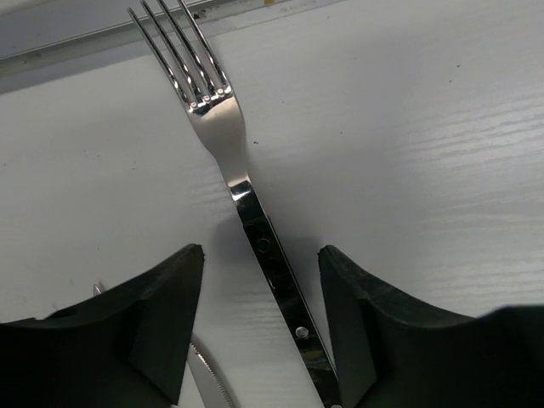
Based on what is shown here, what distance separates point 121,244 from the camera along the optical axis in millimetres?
173

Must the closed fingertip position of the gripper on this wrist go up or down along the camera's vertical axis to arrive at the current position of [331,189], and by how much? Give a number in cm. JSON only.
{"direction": "up", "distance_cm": 2.5}

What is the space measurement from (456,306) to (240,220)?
4.21 inches

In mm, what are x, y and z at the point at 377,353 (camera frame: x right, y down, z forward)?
(20, 28, 65)

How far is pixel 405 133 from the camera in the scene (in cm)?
14.1

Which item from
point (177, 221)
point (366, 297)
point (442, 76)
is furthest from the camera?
point (177, 221)

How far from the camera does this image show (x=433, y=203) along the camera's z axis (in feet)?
0.475

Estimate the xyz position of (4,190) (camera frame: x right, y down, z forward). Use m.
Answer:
(-0.146, -0.010, 0.178)

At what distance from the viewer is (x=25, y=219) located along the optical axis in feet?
0.588

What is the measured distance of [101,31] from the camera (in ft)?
0.500

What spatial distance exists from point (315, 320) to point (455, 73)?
0.413ft

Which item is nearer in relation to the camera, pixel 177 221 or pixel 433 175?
pixel 433 175

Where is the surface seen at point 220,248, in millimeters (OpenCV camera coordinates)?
(-27, 20, 165)

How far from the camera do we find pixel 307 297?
0.163 m

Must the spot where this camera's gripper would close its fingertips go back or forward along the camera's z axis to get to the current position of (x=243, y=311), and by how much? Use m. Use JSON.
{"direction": "forward", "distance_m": 0.020}

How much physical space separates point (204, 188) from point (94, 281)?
0.084 meters

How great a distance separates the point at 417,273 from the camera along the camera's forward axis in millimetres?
152

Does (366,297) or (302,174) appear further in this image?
(302,174)

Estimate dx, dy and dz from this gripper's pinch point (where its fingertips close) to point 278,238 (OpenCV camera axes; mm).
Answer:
(8, -2, 10)

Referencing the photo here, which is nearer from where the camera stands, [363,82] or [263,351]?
[363,82]

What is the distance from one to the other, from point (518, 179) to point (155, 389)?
0.508 ft

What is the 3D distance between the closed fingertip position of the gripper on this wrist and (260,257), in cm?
0.7

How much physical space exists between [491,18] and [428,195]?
0.235 ft

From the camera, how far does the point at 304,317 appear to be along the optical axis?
157 millimetres

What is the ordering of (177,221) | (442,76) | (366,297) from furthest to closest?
(177,221) → (442,76) → (366,297)

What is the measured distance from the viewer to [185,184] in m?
0.160

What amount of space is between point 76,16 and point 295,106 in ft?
0.362
